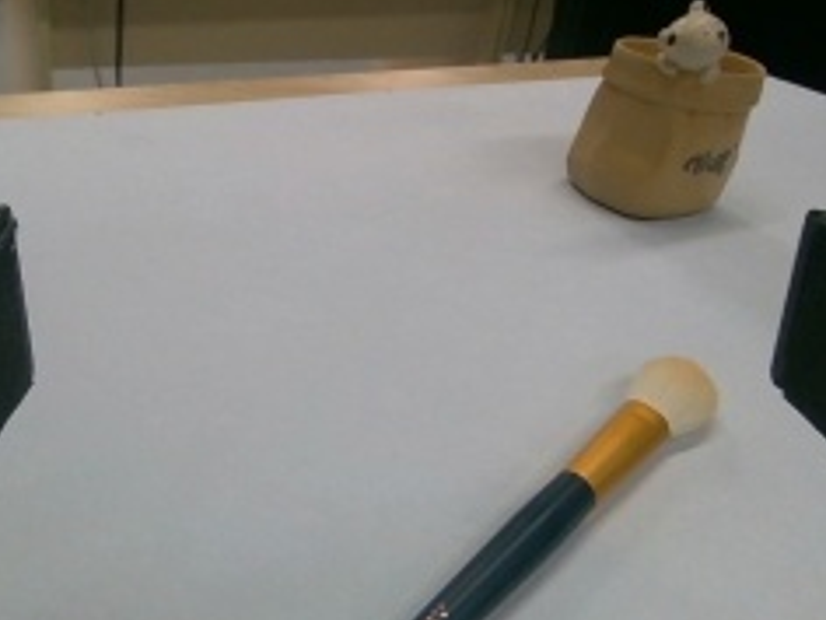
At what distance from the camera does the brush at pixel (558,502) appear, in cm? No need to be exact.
Maybe 20 cm.

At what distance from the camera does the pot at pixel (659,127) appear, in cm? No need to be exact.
Maybe 37 cm.

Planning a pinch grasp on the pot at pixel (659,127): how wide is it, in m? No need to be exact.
Probably around 0.07 m.

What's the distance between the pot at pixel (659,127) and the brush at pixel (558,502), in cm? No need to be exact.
That's roughly 23 cm.

